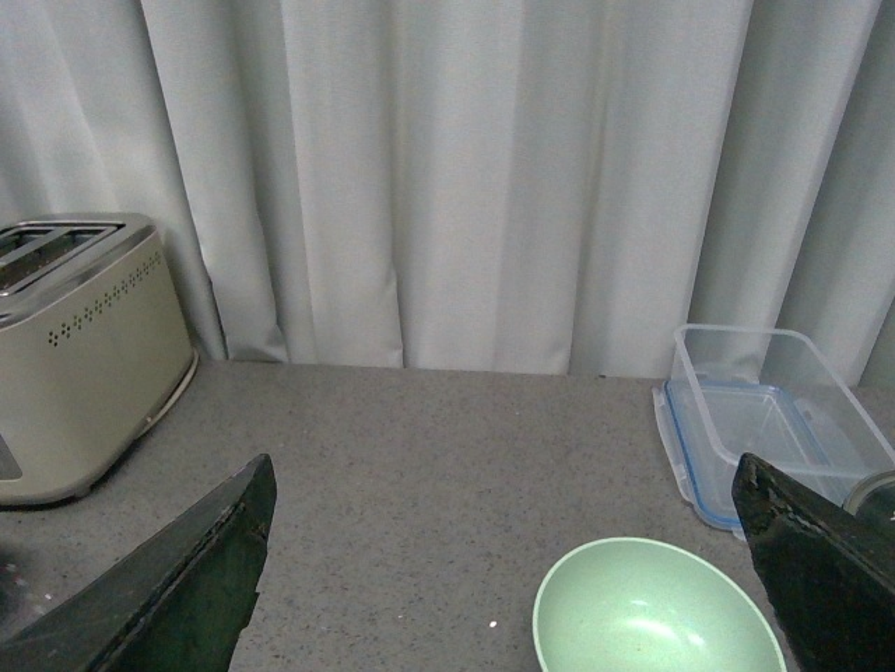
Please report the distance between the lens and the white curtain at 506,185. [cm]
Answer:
The depth is 52.9 centimetres.
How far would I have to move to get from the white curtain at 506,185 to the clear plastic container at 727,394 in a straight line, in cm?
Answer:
It's about 32.7 centimetres.
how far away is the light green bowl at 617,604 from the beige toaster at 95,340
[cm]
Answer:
Roughly 46.4 centimetres in a straight line.
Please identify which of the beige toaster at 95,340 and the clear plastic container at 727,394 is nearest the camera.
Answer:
The nearer one is the beige toaster.
